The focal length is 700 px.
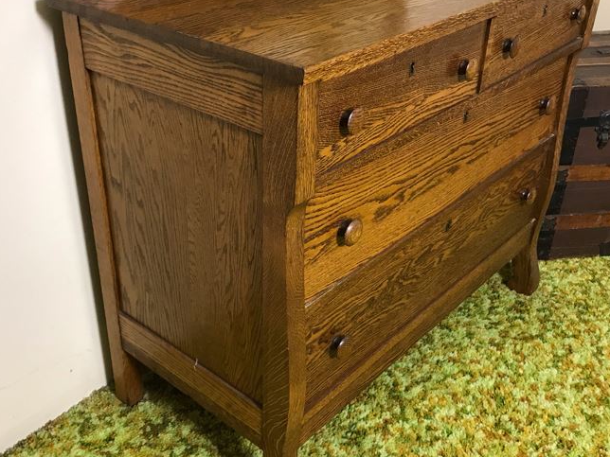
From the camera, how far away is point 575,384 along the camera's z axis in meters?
1.77

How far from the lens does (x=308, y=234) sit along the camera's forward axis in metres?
1.12

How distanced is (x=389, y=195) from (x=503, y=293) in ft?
3.15

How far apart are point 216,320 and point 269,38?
554mm

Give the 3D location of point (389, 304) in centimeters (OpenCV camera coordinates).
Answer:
(18, 16, 145)

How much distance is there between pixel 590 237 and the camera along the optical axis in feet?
7.38

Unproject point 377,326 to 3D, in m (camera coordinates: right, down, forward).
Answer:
(0.15, 0.20, 1.44)

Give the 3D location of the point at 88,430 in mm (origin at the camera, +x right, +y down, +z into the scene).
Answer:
(-494, 463, 1573)

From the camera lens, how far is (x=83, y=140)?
1.35m

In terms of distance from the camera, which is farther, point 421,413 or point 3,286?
point 421,413

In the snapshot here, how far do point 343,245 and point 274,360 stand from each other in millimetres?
233

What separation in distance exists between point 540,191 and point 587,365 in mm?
483

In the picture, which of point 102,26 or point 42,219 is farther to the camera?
point 42,219

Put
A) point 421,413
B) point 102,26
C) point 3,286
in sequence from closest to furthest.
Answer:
point 102,26, point 3,286, point 421,413

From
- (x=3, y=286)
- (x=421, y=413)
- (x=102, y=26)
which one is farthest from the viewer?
(x=421, y=413)

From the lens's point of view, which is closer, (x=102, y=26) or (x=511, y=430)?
(x=102, y=26)

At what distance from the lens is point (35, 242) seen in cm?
141

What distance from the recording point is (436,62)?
124 centimetres

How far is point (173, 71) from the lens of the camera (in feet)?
3.61

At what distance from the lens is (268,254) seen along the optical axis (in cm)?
111

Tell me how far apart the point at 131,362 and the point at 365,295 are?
0.60 meters

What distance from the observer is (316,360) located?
4.19 ft

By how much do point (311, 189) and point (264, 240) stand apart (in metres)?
0.12
